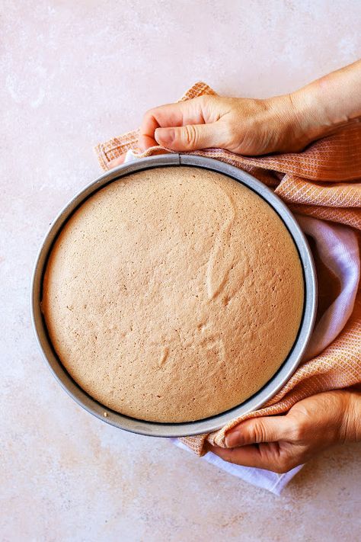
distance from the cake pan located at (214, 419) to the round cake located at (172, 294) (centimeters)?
13 centimetres

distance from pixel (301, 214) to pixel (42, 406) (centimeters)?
35 centimetres

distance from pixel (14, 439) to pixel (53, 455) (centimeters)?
5 centimetres

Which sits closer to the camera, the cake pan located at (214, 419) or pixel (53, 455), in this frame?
the cake pan located at (214, 419)

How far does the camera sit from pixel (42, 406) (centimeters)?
84 centimetres

